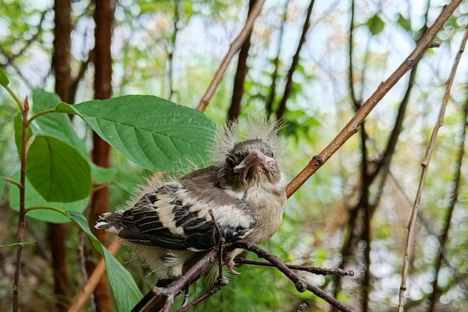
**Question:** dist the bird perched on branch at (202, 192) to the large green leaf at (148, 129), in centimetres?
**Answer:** 3.4 centimetres

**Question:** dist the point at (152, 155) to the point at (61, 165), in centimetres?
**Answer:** 5.1 centimetres

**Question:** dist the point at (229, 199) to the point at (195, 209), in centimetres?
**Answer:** 1.5 centimetres

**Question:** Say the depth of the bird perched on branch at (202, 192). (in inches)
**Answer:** 11.0 inches

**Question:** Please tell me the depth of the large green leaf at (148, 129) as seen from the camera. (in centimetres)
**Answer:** 28.1 centimetres

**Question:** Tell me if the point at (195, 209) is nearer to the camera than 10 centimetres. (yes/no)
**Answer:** No

